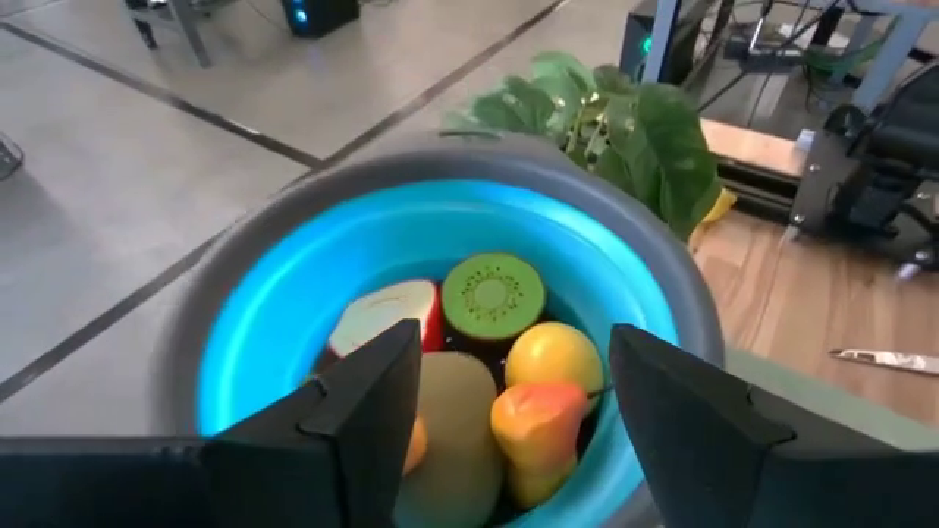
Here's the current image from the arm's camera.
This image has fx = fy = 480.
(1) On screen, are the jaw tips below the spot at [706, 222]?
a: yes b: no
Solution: a: yes
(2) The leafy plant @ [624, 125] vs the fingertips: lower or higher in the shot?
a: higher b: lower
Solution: a: higher
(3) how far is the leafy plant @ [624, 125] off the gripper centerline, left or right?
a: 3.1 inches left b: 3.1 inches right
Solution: b: 3.1 inches right
